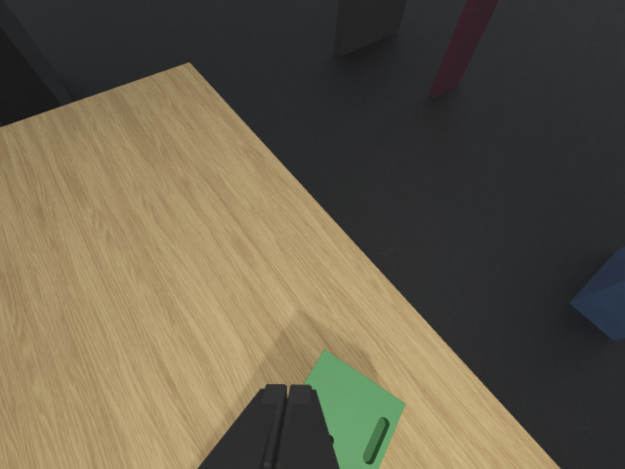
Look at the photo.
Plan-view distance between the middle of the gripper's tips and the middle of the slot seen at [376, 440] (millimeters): 79
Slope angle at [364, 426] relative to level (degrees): 0
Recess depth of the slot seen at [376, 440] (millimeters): 17
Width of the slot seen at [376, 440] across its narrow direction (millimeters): 11
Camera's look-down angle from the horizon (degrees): 60
